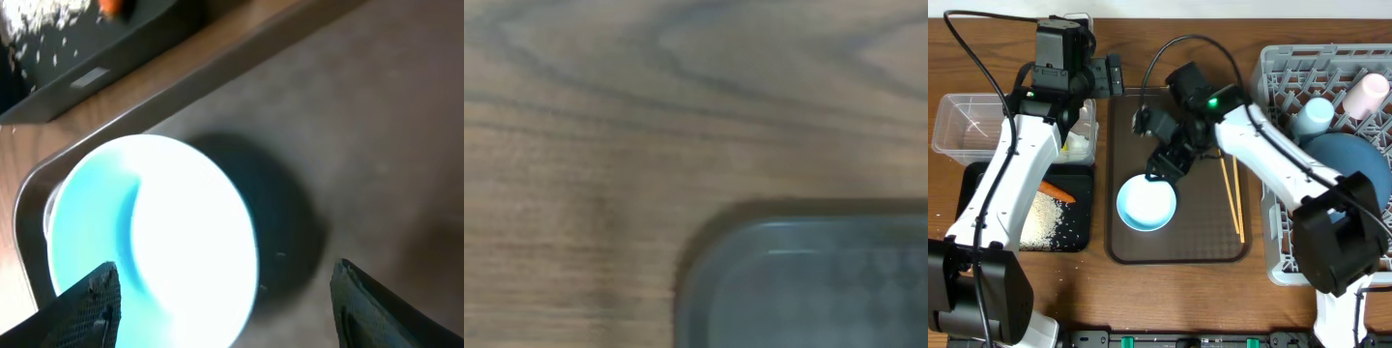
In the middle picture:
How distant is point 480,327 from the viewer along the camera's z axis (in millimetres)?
293

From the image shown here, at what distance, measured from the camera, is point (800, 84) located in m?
0.345

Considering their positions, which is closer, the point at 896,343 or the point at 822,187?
the point at 896,343

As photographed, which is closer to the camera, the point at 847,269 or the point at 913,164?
the point at 847,269

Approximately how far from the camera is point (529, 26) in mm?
345

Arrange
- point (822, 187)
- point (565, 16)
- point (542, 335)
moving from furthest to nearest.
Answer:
point (565, 16) > point (822, 187) > point (542, 335)

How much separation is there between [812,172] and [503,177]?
155 millimetres

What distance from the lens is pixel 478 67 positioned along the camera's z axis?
33.4 cm

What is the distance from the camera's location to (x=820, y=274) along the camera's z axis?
308 millimetres

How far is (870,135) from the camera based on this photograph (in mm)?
337

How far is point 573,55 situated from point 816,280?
0.566ft

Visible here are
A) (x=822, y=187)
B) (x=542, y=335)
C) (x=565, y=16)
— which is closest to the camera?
(x=542, y=335)

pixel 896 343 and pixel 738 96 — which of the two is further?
pixel 738 96

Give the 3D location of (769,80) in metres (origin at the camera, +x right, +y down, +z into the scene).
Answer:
(0.041, -0.051, 0.344)

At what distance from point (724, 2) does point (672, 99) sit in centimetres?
7.0

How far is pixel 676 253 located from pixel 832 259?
0.076m

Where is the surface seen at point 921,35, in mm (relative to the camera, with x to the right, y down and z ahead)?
(133, -82, 361)

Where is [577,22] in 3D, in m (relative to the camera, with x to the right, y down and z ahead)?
(-0.064, -0.083, 0.347)

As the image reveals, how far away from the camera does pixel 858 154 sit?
1.093ft

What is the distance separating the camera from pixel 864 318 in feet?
0.994

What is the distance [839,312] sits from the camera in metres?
0.303

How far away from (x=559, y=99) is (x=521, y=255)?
0.082m

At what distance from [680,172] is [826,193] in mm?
76
